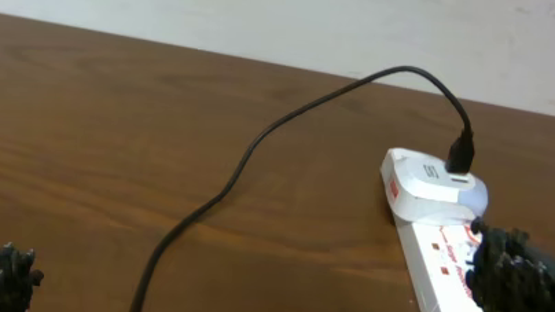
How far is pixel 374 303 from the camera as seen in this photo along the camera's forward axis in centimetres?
31.2

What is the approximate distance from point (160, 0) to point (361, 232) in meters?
0.40

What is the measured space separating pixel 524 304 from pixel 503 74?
609 mm

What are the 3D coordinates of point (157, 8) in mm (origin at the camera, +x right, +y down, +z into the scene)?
(-162, -198, 577)

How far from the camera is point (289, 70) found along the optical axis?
59.8 centimetres

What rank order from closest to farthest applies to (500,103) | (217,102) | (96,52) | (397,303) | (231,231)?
(397,303), (231,231), (217,102), (96,52), (500,103)

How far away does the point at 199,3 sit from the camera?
0.57m

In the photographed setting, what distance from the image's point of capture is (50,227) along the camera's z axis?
306 mm

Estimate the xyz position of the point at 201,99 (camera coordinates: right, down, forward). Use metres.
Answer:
(-0.086, -0.063, 0.491)

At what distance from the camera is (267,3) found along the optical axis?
56.8cm

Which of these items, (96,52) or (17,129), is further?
(96,52)

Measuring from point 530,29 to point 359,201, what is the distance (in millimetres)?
365

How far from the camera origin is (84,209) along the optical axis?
326 mm

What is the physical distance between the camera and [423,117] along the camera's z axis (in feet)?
1.82

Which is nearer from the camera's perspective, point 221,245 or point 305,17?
point 221,245

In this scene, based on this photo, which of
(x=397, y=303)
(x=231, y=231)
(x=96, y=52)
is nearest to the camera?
(x=397, y=303)

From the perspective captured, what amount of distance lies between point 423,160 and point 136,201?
0.23 meters

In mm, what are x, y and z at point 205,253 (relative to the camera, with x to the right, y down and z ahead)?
(-51, 68, 317)

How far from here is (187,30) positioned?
0.59 m

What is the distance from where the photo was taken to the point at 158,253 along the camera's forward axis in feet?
1.01

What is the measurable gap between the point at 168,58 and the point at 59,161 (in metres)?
0.24

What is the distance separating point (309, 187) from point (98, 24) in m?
0.40

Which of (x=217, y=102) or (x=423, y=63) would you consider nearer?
(x=217, y=102)
